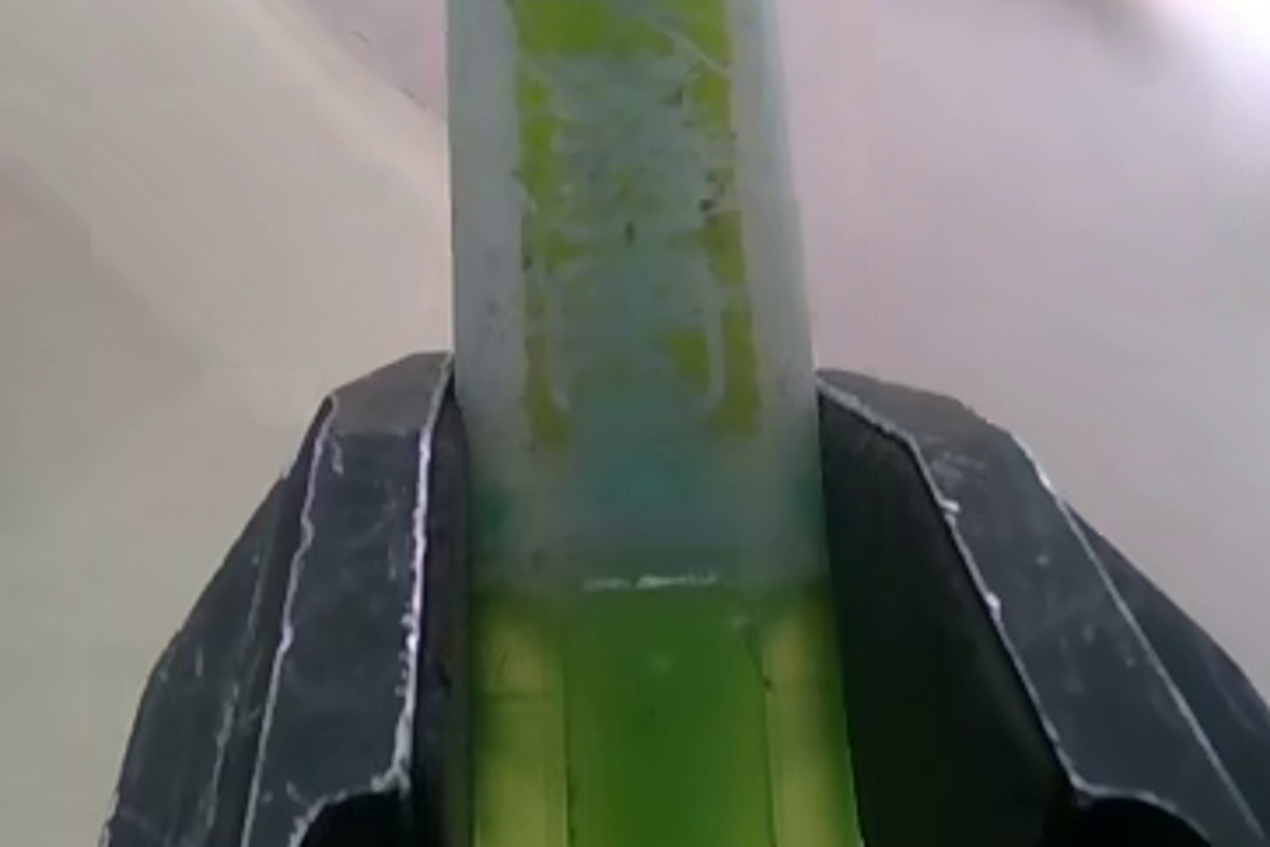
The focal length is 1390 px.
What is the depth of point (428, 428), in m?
0.084
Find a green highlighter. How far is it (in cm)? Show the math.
Location: (617, 260)
Opposite edges: (457, 365), (810, 357)
Span in the image = sqrt((810 - 457)^2 + (365 - 357)^2) = 353 px
Real span ≈ 2.3 cm
Distance from the camera = focal length * real span / span in the image = 1390 * 2.3 / 353 = 9.1 cm
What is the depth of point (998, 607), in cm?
6.5
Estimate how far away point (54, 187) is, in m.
0.186
